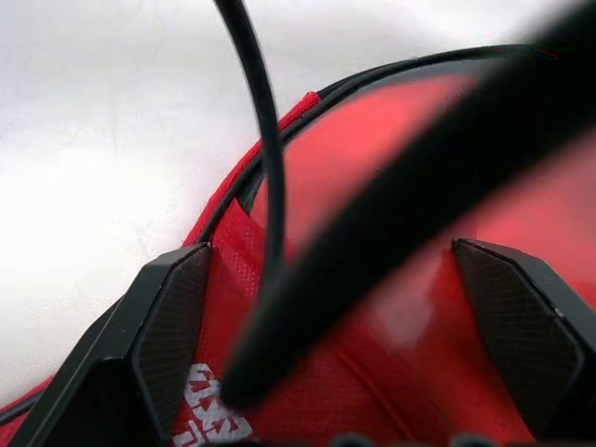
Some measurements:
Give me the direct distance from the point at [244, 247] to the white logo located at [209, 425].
roughly 4 centimeters
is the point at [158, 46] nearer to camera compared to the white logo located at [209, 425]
No.
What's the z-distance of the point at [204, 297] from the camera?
It's roughly 9 centimeters from the lens.
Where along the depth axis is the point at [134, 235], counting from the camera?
Estimated at 11 centimeters.
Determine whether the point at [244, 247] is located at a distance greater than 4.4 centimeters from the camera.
Yes.
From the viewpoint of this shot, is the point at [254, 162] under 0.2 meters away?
Yes.
